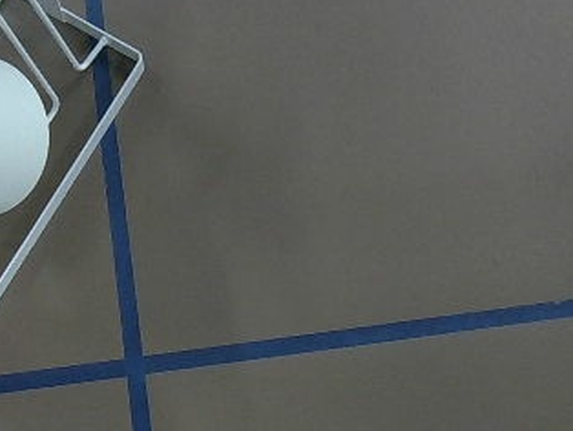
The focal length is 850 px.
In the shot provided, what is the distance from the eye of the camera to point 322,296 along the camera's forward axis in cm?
46.8

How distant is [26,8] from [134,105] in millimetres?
88

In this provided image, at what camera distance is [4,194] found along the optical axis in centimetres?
36.9

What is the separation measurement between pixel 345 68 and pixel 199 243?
13.4 cm

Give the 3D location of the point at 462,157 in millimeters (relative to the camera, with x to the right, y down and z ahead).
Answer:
(99, -32, 493)

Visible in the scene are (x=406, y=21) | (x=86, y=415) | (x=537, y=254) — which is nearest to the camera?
(x=86, y=415)

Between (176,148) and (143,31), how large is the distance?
74 mm

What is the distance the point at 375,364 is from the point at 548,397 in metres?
0.094

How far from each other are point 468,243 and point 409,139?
0.068 metres

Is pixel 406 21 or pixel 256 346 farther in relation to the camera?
pixel 406 21

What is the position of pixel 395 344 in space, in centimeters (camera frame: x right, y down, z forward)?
(5.9, 7.0, 46.4)

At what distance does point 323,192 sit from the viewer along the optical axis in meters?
0.483

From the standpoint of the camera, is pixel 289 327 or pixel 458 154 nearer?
pixel 289 327

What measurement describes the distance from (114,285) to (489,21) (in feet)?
0.877

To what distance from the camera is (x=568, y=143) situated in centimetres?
49.9

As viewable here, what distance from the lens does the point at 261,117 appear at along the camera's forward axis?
0.492 meters

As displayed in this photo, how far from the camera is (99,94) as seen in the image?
0.490 metres

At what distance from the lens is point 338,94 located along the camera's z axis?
1.636 feet

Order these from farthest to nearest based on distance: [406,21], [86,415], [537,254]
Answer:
[406,21], [537,254], [86,415]

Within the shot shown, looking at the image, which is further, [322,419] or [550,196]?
[550,196]

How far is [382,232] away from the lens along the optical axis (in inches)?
18.87

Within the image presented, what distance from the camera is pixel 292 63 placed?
1.647ft

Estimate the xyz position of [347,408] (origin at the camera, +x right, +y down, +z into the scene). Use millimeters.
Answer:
(33, 104, 454)
